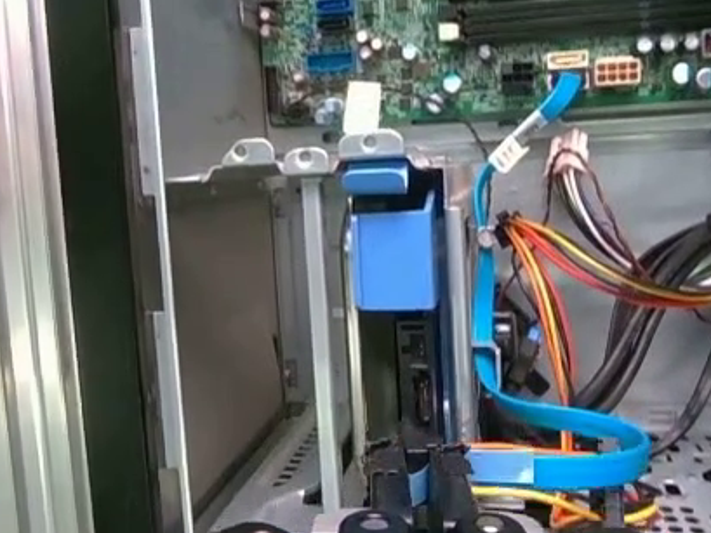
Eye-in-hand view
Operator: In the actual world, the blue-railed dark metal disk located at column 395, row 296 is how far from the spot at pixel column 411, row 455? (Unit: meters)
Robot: In the real scene, the blue-railed dark metal disk located at column 395, row 296 and the spot at pixel column 411, row 455 are separated by 0.041 m, point to point.
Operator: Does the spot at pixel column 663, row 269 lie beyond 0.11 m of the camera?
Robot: Yes
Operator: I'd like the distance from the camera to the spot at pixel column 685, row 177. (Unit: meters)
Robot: The spot at pixel column 685, row 177 lies at roughly 0.303 m from the camera.
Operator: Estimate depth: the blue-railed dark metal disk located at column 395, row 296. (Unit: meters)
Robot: Relative to the camera, the blue-railed dark metal disk located at column 395, row 296 sits at a depth of 0.184 m.
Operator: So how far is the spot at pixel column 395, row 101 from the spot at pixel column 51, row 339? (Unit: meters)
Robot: The real-world distance between the spot at pixel column 395, row 101 and the spot at pixel column 51, row 339 is approximately 0.237 m.
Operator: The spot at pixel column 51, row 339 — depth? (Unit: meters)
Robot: The spot at pixel column 51, row 339 lies at roughly 0.392 m from the camera.
